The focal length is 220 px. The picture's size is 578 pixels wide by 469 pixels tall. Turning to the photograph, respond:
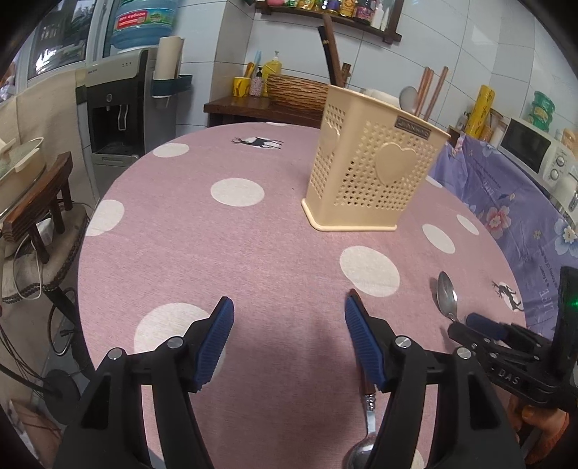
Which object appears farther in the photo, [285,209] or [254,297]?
[285,209]

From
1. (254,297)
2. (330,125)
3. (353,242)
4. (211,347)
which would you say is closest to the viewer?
(211,347)

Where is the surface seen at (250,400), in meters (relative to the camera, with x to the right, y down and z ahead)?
(-0.026, 0.103, 0.115)

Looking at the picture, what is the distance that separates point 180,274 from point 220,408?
11.4 cm

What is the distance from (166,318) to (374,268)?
20.5 cm

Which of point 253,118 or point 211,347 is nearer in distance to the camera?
point 211,347

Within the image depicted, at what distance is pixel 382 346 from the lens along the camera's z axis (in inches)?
2.91

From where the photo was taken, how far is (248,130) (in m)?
0.48

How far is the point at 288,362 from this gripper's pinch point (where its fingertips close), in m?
0.05

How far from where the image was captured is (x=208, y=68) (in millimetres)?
644

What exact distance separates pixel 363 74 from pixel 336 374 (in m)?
1.32

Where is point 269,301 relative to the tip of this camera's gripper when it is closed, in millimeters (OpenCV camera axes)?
(-16, 13, 45)

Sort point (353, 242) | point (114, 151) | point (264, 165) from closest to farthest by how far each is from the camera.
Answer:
point (353, 242)
point (264, 165)
point (114, 151)

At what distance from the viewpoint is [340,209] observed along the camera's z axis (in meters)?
0.24

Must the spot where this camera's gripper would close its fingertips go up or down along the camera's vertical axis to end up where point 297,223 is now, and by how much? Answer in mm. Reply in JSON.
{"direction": "up", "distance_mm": 56}

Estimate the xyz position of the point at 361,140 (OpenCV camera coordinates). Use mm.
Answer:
(64, -92, 177)

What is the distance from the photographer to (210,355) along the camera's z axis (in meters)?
0.08

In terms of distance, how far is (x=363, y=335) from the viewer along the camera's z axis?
0.283 feet

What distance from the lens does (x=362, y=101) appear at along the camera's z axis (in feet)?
0.49

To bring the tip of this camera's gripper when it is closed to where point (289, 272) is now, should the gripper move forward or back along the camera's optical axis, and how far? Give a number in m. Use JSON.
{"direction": "forward", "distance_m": 0.071}

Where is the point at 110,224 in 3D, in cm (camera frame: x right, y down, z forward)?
(-20.5, -2.0, 19.1)

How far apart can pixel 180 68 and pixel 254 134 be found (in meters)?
0.64

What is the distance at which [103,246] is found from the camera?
0.555ft

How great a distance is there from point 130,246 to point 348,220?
242 millimetres

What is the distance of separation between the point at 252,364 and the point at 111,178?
988 millimetres

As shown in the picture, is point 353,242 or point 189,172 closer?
point 353,242

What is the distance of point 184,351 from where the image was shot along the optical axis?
69 millimetres
